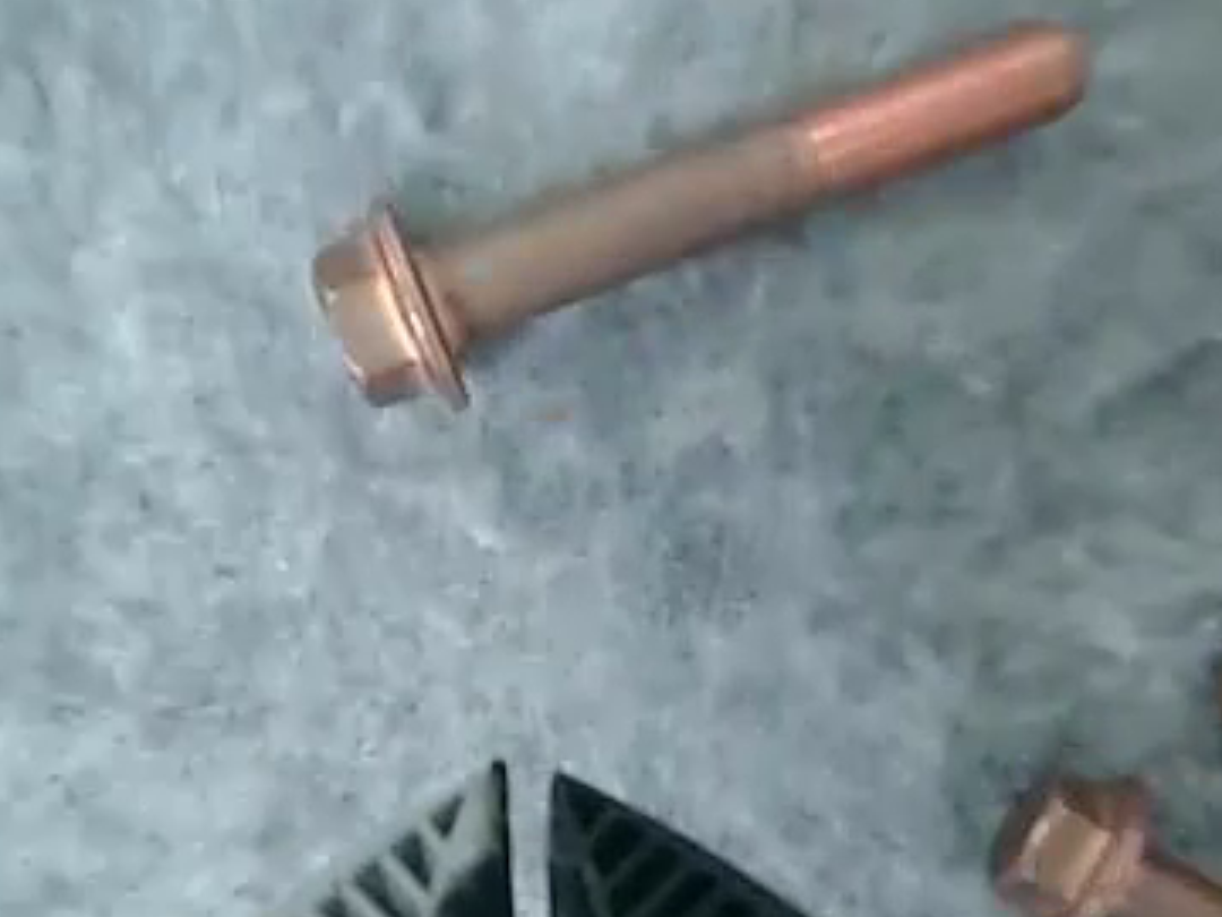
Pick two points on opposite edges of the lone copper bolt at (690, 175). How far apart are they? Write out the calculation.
Actual span ≈ 6.3 cm
Edge pixels: (343, 343), (964, 44)
Span in pixels = √((964 - 343)² + (343 - 44)²) = 689 px
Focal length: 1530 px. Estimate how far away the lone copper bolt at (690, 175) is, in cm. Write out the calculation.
Distance from the camera = focal length · actual span / span in pixels = 1530 · 6.3 / 689 = 14.0 cm
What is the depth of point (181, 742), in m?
0.158
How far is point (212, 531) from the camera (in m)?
0.150
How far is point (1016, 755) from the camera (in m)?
0.163
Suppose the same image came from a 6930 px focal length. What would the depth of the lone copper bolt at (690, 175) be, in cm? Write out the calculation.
Distance from the camera = focal length · actual span / span in pixels = 6930 · 6.3 / 689 = 63.4 cm
